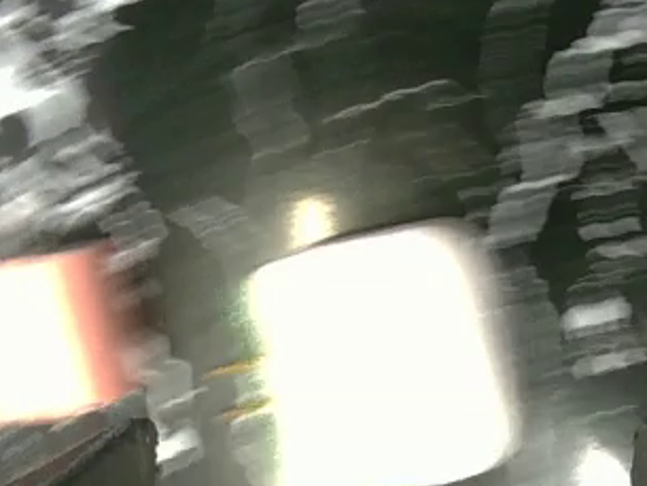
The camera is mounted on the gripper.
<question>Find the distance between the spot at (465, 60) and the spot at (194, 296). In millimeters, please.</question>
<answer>Around 100 millimeters, point to point.</answer>
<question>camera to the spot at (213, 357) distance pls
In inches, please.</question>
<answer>I'd estimate 9.6 inches.</answer>
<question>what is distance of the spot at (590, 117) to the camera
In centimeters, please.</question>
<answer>Somewhere near 19.7 centimeters.</answer>
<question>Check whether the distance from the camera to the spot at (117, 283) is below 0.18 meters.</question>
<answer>No</answer>
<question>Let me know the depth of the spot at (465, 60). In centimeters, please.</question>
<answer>Maybe 20.5 centimeters.</answer>
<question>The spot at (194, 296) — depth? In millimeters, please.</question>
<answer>I'd estimate 241 millimeters.</answer>
